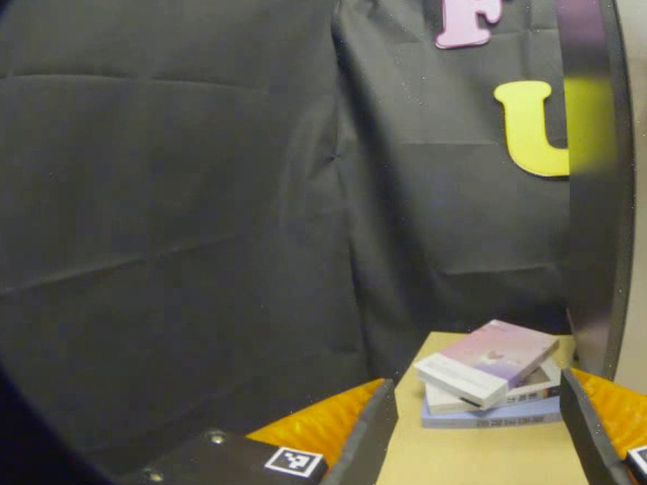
[INFO] the spot at pixel (409, 133) depth: 94.9cm
[INFO] the spot at pixel (453, 58) camera range: 88.4cm
[INFO] depth to the spot at pixel (290, 79): 92.5cm
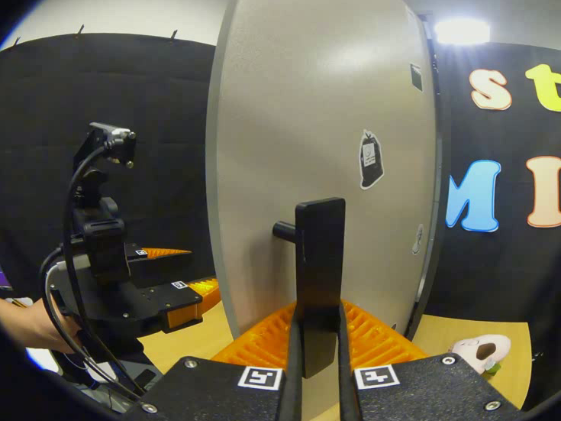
[INFO] the spot at pixel (217, 186) depth: 10.5cm
[INFO] the spot at pixel (452, 43) camera range: 67.9cm
[INFO] depth to the spot at pixel (450, 252): 71.7cm
